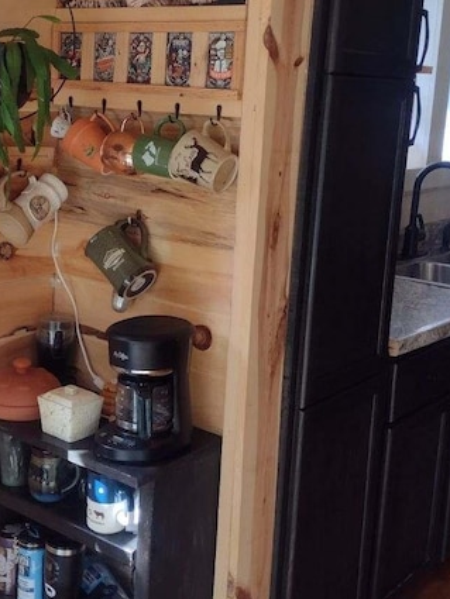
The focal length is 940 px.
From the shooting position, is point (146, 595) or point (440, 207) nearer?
point (146, 595)

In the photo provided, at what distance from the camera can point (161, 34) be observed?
6.34 feet

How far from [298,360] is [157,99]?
2.13 feet

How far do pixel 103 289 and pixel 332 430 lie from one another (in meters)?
0.64

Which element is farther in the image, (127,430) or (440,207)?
(440,207)

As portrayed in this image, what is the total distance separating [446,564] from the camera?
10.4 ft

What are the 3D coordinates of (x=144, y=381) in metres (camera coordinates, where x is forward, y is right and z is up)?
(1.86, -0.16, -0.16)

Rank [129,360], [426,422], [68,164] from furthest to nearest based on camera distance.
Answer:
[426,422] > [68,164] > [129,360]

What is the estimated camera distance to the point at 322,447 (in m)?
2.25

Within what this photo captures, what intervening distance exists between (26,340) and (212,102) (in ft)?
2.47

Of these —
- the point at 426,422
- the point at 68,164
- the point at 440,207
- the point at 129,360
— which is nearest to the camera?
the point at 129,360

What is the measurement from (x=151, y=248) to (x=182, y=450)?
44 centimetres

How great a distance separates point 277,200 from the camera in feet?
6.33

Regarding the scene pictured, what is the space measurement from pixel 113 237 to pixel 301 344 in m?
0.47

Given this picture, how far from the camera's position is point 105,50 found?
2.02 meters

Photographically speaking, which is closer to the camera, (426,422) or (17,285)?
(17,285)

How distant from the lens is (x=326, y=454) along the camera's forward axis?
2.27 meters

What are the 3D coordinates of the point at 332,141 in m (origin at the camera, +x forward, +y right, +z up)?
(2.04, 0.23, 0.34)

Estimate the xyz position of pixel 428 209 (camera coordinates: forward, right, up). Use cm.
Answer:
(390, 82, 37)

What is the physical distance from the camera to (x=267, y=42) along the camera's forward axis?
1809 mm

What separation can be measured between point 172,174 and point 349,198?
0.47 m

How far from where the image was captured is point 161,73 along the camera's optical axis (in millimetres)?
1946

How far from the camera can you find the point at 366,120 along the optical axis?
84.8 inches
